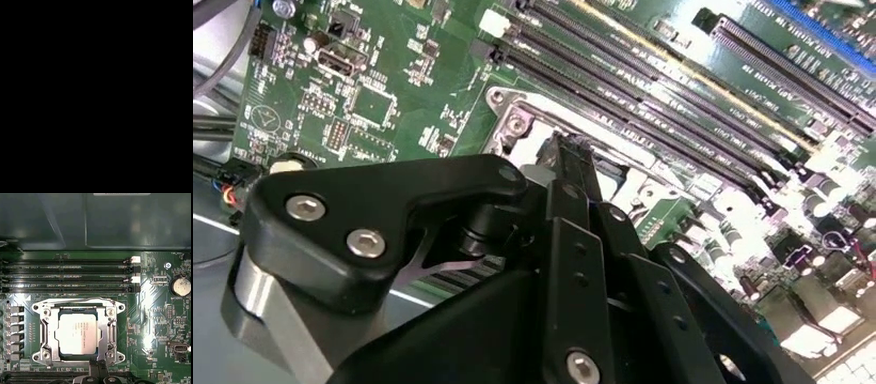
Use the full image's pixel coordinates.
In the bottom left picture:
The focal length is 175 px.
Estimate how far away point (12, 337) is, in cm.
18.7
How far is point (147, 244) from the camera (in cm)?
17.8
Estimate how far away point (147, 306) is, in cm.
19.4
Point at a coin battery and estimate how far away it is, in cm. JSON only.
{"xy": [180, 285], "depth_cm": 18.8}
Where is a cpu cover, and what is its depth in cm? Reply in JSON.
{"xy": [47, 331], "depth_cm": 18.9}
